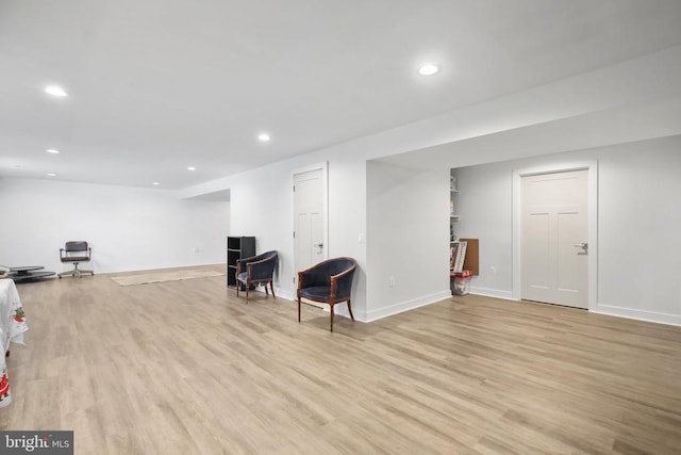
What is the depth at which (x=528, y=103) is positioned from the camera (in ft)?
9.07

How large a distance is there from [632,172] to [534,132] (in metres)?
2.49

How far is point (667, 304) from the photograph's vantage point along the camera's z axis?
397 cm

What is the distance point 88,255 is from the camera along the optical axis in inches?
346

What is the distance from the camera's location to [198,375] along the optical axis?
2719 millimetres

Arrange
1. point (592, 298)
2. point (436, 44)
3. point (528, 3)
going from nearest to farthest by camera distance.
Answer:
1. point (528, 3)
2. point (436, 44)
3. point (592, 298)

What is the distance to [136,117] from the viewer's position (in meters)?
3.50

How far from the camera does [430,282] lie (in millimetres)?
5207

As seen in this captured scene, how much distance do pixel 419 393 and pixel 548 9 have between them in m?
2.64

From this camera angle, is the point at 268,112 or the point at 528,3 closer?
the point at 528,3

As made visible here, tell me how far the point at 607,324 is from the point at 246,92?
5032mm

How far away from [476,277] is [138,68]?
19.0 feet

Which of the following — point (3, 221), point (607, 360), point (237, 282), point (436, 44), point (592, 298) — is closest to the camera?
point (436, 44)

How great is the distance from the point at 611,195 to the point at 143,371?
602 cm

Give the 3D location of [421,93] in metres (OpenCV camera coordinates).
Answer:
(0.74, -1.22, 2.84)

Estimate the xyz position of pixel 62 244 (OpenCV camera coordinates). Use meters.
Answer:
(-7.54, 0.46, 8.51)

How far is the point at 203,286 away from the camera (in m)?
6.88

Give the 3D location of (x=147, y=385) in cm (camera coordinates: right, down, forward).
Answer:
(-157, 128, 254)

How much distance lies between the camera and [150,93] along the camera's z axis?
2865 mm

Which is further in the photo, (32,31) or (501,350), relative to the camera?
(501,350)

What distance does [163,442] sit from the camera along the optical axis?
186 cm

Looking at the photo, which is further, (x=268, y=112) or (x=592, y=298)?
(x=592, y=298)

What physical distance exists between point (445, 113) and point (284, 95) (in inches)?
66.1
